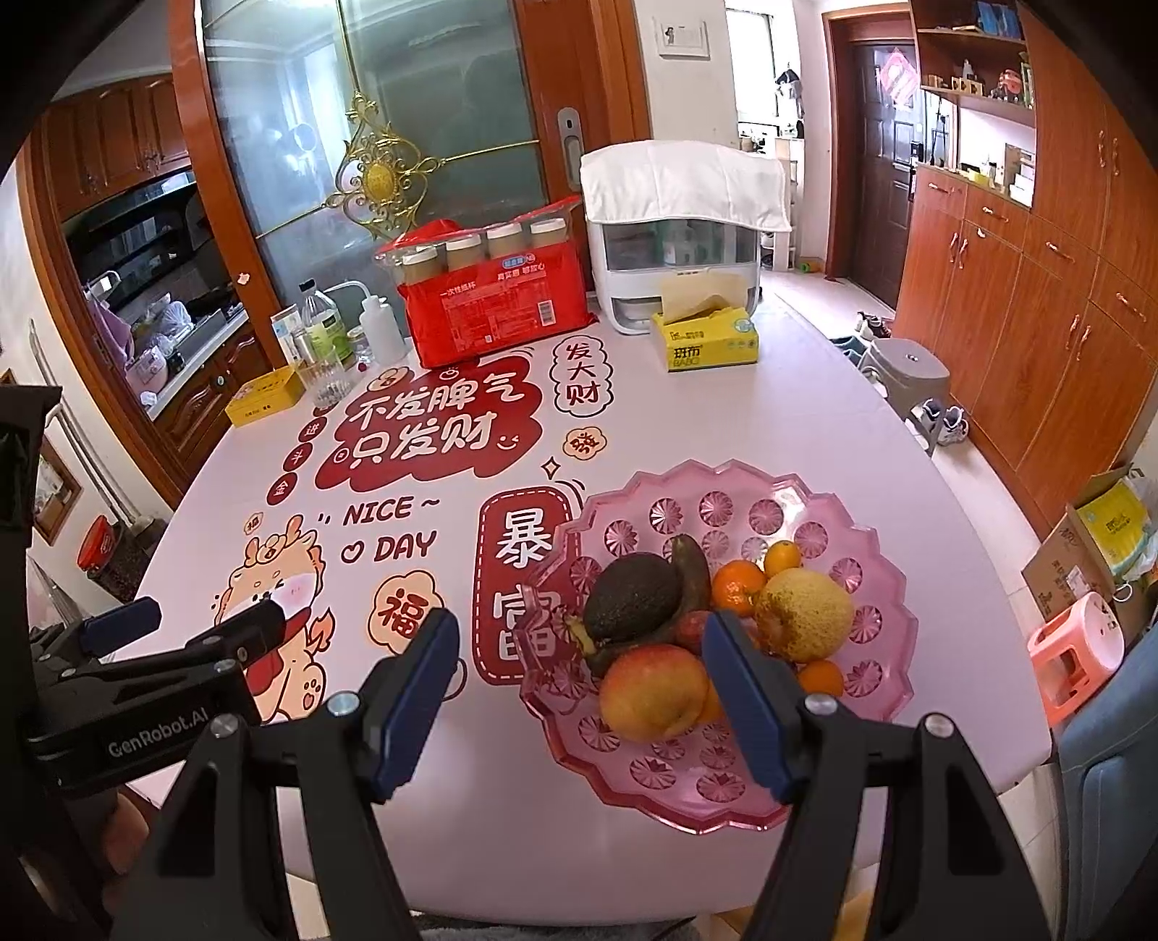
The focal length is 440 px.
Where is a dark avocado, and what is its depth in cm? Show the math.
Location: (633, 599)
Opposite edges: (614, 560), (646, 633)
Apparent span = √((646 − 614)² + (633 − 560)²) = 80 px
True span ≈ 5.5 cm
Depth = focal length × true span / apparent span = 440 × 5.5 / 80 = 30.2 cm
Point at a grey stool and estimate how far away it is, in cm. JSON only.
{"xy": [910, 373], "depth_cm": 103.6}
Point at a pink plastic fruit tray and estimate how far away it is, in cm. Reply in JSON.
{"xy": [693, 782], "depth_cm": 21.7}
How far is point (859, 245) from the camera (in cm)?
231.5
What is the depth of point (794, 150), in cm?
210.0
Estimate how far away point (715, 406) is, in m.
0.52
